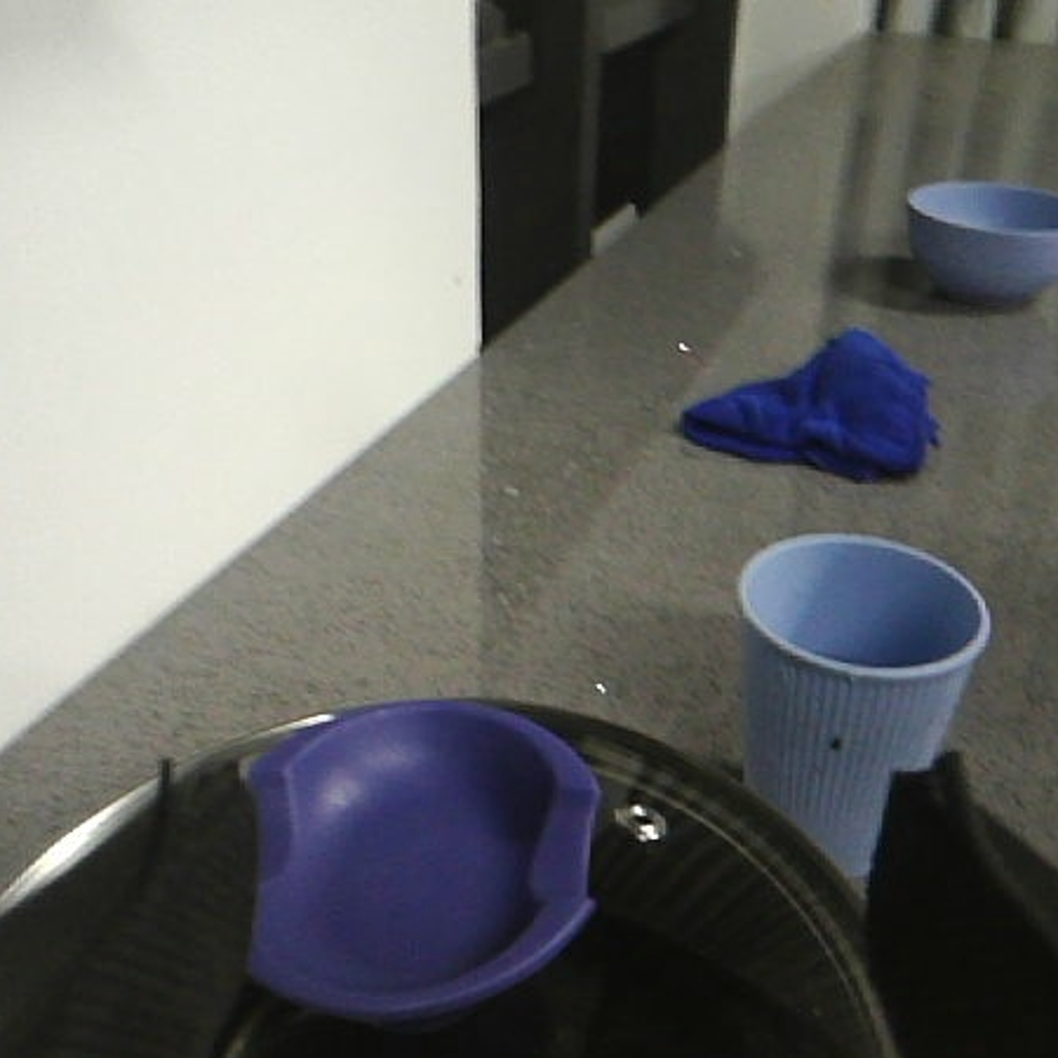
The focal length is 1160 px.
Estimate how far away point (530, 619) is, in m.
0.563
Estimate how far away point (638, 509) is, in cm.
65.8
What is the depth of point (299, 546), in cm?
60.7
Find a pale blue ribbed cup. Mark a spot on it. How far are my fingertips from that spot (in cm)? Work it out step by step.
Where the fingertips would meet: pixel (568, 846), depth ≈ 11.6 cm
Pale blue ribbed cup: pixel (866, 633), depth ≈ 43.1 cm
Ahead = object depth - fingertip depth = 43.1 - 11.6 = 31.5 cm
Right of the fingertips ≈ 11.0 cm
Down from the fingertips ≈ 1.0 cm
Total distance = √(ahead² + right² + down²) = √(31.5² + 11.0² + 1.0²) = 33.4 cm
